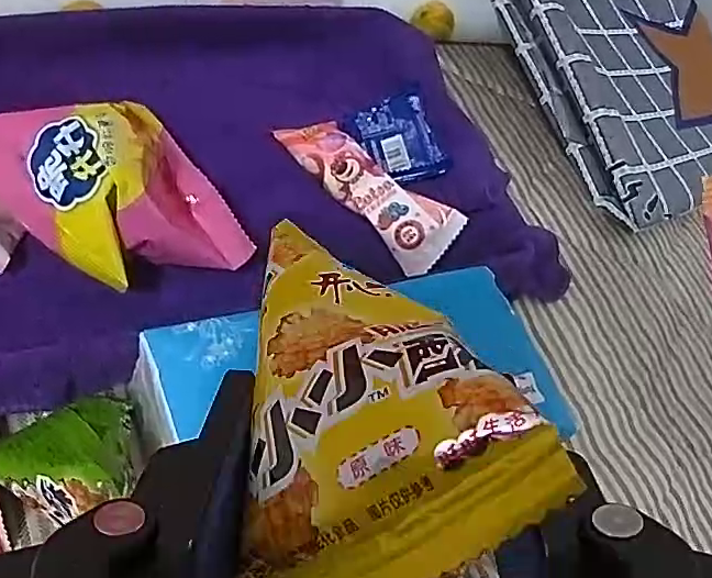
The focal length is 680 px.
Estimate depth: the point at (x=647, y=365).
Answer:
37 cm.
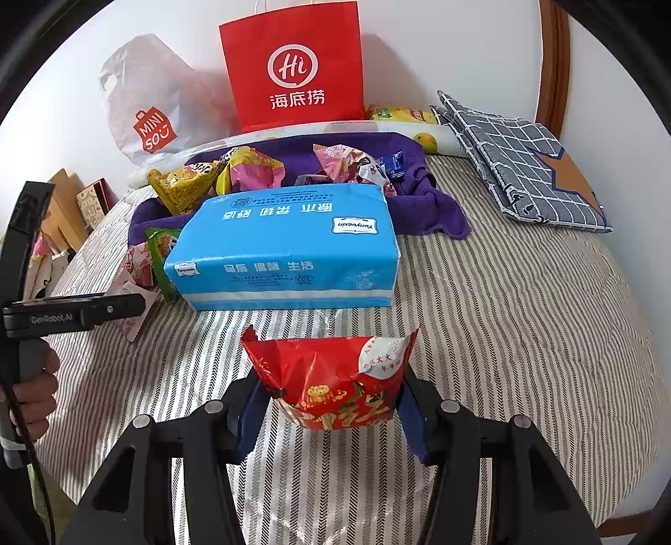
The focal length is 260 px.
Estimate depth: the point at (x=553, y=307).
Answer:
17 cm.
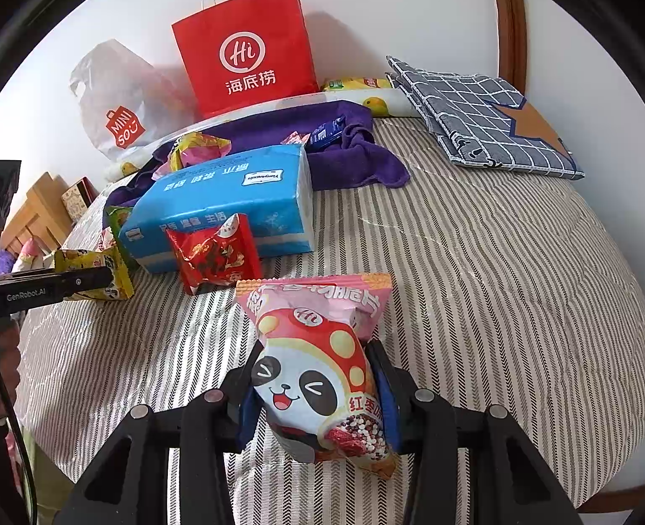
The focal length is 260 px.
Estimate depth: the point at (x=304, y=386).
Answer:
8 cm.
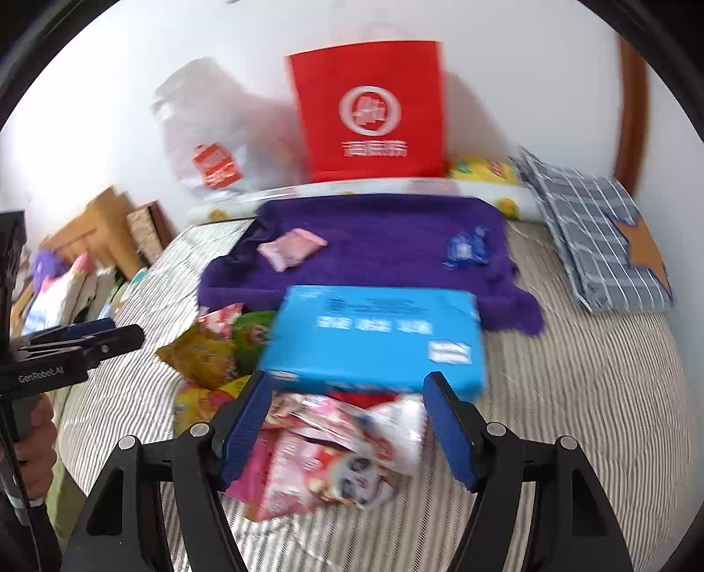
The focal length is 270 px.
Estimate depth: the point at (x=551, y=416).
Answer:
17 cm.
